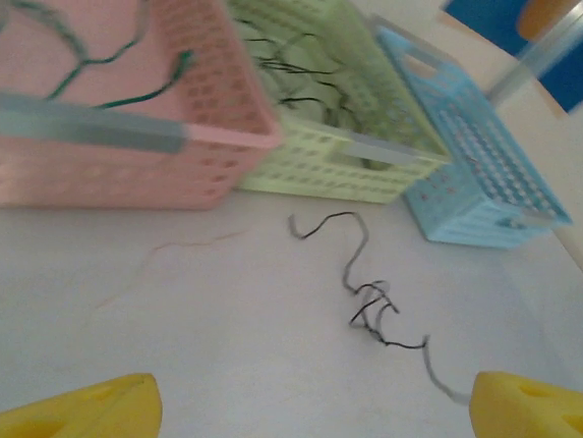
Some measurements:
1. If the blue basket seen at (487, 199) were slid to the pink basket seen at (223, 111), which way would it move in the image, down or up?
Up
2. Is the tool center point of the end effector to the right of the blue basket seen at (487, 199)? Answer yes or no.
No
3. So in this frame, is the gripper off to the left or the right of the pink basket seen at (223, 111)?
Right
